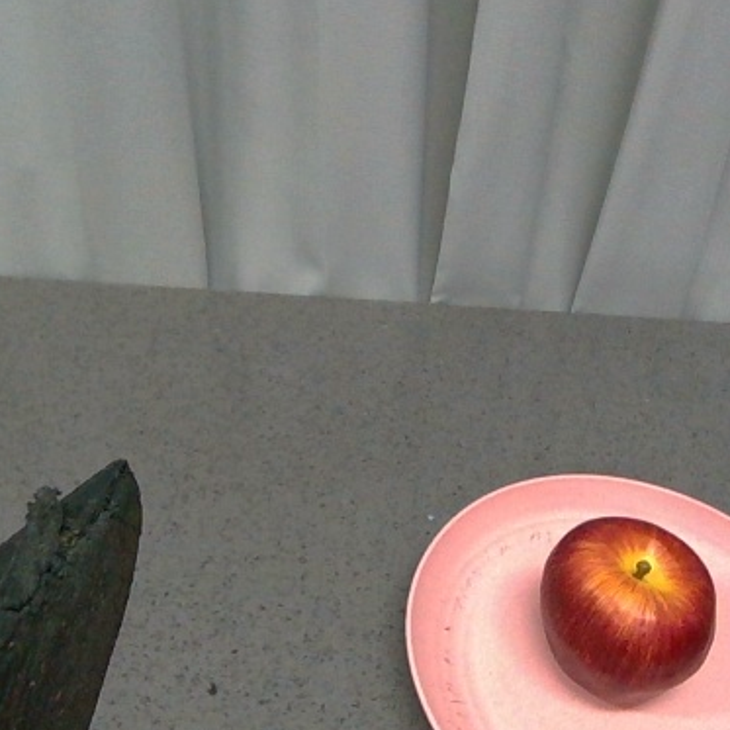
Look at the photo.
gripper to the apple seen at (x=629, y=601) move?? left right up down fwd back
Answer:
Right by 97mm, down by 202mm and forward by 162mm
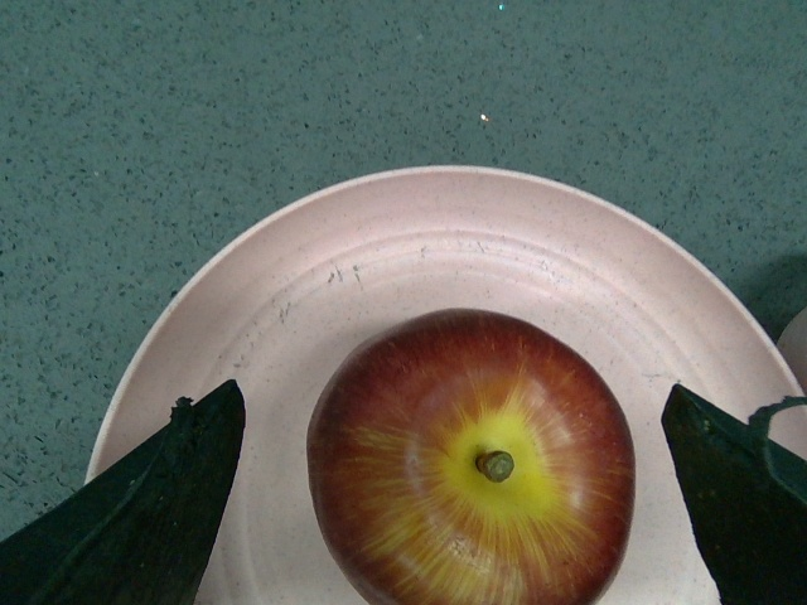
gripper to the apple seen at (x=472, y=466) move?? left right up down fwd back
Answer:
Right by 3mm, down by 10mm and back by 8mm
